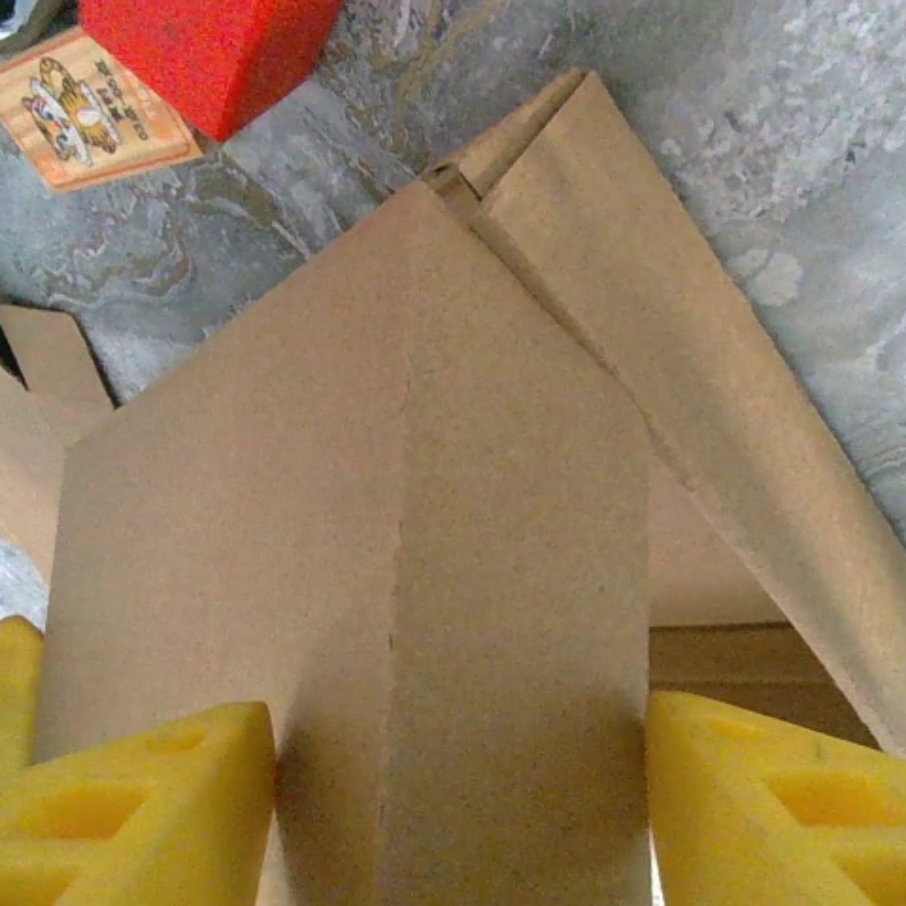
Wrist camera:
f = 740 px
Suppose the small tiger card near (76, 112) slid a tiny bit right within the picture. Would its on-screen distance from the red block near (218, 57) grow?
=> No.
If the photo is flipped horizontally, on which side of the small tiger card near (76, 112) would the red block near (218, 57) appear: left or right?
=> Left.
